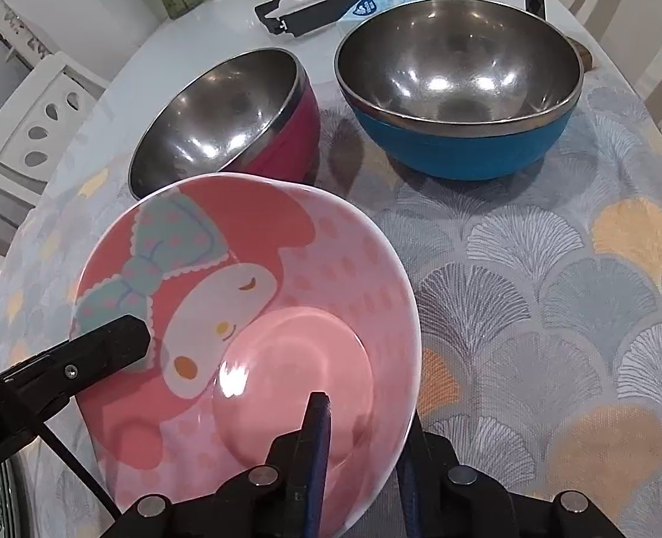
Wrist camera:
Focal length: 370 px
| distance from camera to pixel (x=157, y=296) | 15.7 centimetres. |
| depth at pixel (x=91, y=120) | 53.4 centimetres. |
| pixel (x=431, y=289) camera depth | 16.1 centimetres. |
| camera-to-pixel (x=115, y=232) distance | 14.0 centimetres. |
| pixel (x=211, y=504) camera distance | 6.3 centimetres. |
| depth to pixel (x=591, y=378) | 11.8 centimetres. |
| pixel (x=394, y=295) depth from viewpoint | 10.8 centimetres. |
